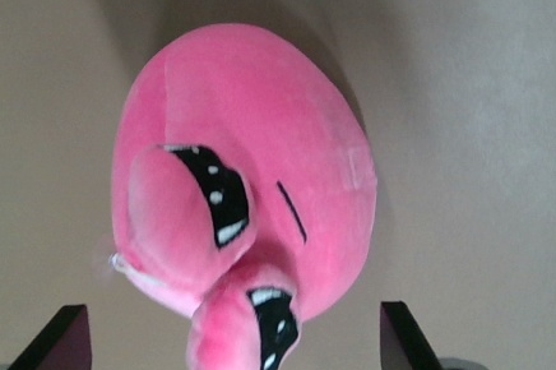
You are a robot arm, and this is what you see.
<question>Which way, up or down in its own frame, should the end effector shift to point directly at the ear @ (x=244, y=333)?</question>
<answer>It's down in the gripper's frame.</answer>
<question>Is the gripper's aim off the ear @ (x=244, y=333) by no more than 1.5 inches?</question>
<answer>yep</answer>
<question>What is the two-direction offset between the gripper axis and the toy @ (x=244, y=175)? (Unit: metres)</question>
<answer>Move 0.001 metres right and 0.033 metres up.</answer>
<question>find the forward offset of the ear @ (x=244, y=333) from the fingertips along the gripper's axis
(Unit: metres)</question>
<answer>About 0.031 metres, forward only.</answer>
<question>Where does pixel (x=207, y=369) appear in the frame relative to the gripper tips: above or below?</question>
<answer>Pixel (x=207, y=369) appears below the gripper tips in the frame.</answer>
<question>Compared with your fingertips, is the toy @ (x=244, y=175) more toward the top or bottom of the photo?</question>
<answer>The toy @ (x=244, y=175) is nearer the top of the photo than the fingertips.</answer>
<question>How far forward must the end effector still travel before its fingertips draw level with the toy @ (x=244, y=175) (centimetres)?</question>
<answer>6.2 centimetres.</answer>
